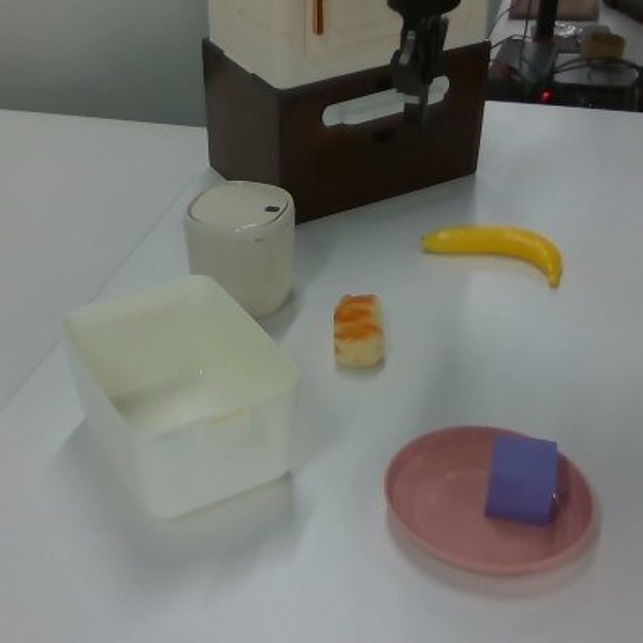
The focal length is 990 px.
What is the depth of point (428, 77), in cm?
107.6
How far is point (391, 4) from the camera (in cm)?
101.1
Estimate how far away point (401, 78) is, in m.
1.033
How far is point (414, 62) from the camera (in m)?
1.002
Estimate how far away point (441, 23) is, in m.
1.037
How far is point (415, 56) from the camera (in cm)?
103.2
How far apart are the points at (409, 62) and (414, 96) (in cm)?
7.4
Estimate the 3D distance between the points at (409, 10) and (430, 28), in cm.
4.3
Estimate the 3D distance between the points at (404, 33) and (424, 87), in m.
0.073
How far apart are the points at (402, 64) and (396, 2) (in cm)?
6.2
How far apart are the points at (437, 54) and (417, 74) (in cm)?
5.3
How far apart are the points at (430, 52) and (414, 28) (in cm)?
4.0
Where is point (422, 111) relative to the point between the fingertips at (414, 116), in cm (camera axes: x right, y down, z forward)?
0.5, -0.1, -1.8
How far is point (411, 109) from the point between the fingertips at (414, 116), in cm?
2.0
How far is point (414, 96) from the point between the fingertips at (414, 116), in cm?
3.6
